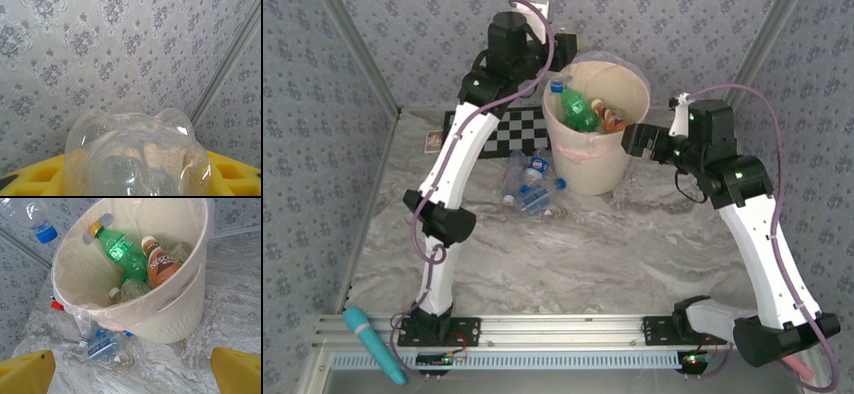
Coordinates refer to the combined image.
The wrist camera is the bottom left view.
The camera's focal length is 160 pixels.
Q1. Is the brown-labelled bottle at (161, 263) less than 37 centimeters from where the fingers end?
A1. Yes.

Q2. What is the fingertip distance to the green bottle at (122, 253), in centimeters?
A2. Roughly 26.9 centimeters.

